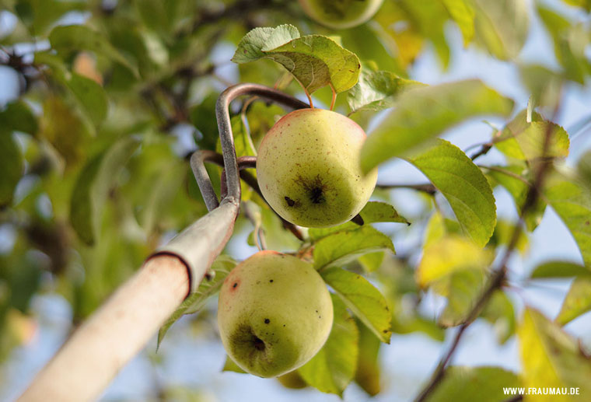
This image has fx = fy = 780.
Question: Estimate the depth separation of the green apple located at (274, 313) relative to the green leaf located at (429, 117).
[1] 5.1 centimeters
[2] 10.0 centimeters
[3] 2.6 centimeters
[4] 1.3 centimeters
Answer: 2

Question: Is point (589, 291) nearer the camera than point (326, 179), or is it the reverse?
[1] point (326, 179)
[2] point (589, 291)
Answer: 1

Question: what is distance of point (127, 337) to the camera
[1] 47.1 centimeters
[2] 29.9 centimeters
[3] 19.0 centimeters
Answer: 2

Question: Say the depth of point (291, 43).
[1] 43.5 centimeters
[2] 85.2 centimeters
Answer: 1

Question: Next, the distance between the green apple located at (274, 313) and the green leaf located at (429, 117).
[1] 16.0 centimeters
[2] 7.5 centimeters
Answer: 1

